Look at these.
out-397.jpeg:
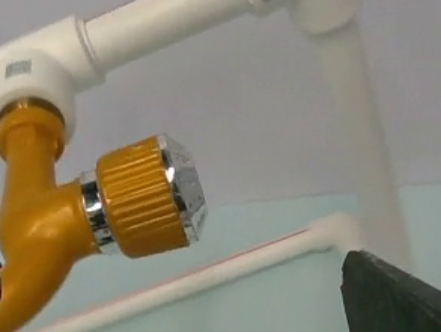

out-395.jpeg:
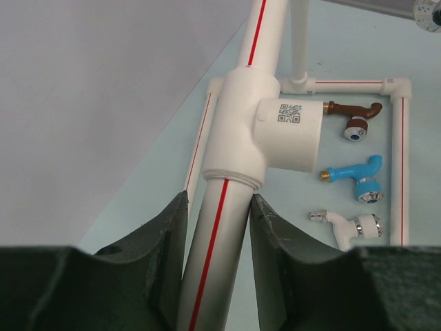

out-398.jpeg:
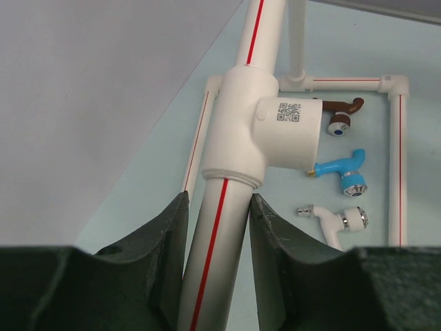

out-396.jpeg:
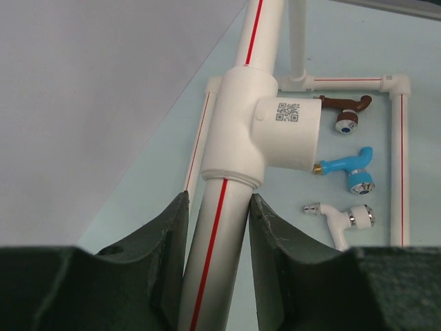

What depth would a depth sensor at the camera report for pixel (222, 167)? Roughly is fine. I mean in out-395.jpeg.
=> 0.14 metres
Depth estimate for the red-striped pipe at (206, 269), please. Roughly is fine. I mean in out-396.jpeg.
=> 0.12 metres
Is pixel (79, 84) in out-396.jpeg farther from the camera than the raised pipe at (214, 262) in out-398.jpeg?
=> yes
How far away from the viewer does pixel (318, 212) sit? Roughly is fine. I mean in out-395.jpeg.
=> 0.47 metres
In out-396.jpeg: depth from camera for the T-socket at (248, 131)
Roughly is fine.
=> 0.13 metres
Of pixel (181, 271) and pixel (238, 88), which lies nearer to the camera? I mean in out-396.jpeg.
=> pixel (181, 271)
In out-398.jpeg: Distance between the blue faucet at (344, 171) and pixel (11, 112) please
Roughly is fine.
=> 0.54 metres
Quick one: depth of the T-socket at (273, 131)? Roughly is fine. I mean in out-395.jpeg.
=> 0.13 metres
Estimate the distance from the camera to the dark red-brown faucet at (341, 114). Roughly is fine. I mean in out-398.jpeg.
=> 0.50 metres
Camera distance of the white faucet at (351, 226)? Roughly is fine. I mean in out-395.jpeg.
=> 0.44 metres
